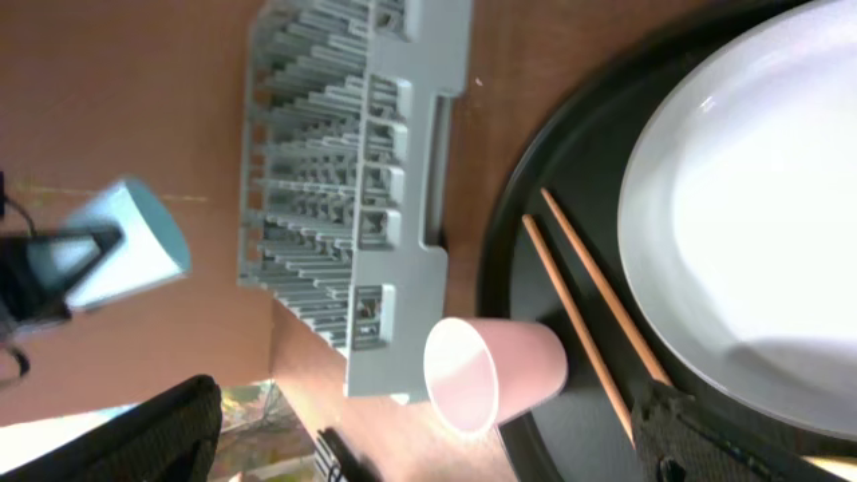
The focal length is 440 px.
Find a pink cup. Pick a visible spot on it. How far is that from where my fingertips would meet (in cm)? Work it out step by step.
Where the fingertips would meet: pixel (423, 400), depth ≈ 9.5 cm
Pink cup: pixel (496, 366), depth ≈ 26.8 cm
Forward = object depth − fingertip depth = 26.8 − 9.5 = 17.3 cm
Right of the fingertips ≈ 4.4 cm
Down from the fingertips ≈ 4.3 cm
Distance = √(forward² + right² + down²) = √(17.3² + 4.4² + 4.3²) = 18.4 cm
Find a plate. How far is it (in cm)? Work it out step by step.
Position in the image: (739, 198)
Edge pixels: (737, 39), (737, 399)
Size in pixels = 399 − 39 = 360 px
True size ≈ 18.0 cm
Distance = focal length × true size ÷ size in pixels = 440 × 18.0 ÷ 360 = 22.0 cm
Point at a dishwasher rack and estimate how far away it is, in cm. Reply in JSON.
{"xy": [372, 127], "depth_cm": 39.3}
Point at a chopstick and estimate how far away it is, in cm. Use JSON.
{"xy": [620, 313], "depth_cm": 28.3}
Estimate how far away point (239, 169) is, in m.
0.879
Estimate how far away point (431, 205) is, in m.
0.437
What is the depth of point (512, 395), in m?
0.274
